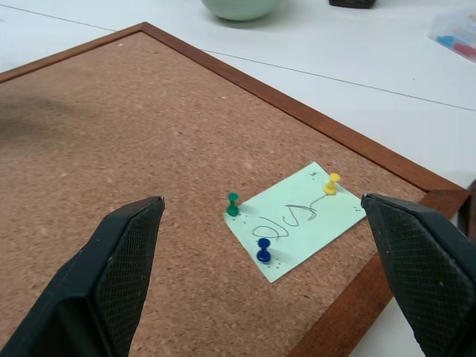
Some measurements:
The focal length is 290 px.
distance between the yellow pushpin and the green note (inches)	1.2
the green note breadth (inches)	2.0
